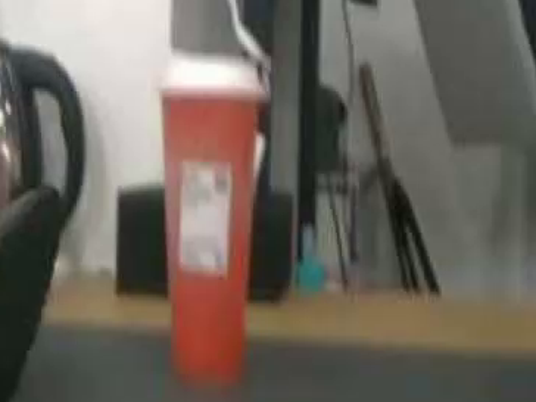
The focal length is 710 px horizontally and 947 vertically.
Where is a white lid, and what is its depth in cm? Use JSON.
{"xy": [193, 72], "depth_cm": 55.0}
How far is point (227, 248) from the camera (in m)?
0.56
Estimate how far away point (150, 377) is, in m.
0.58
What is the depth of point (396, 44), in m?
3.25
